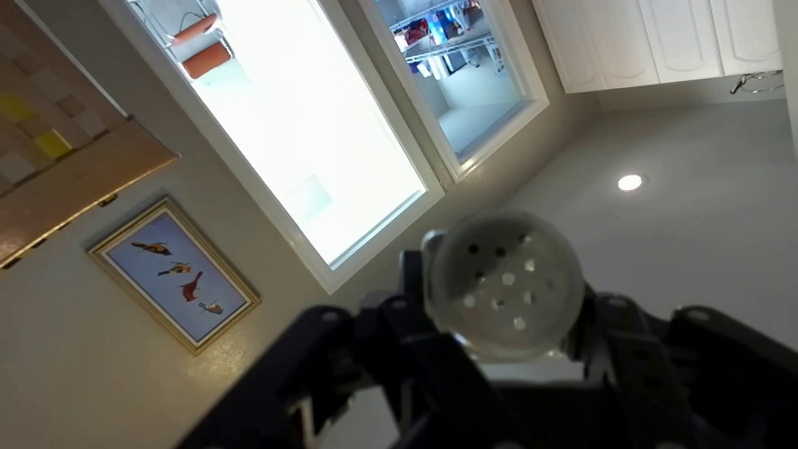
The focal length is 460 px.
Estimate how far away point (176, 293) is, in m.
2.027
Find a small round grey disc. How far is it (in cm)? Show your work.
Position in the image: (505, 292)
Edges: (427, 285), (583, 285)
Size in the image = 583 - 427 = 156 px
Physical size ≈ 4.6 cm
Depth = focal length · physical size / size in the image = 460 · 4.6 / 156 = 13.6 cm
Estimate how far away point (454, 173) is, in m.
2.835
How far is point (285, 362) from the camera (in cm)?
9.9
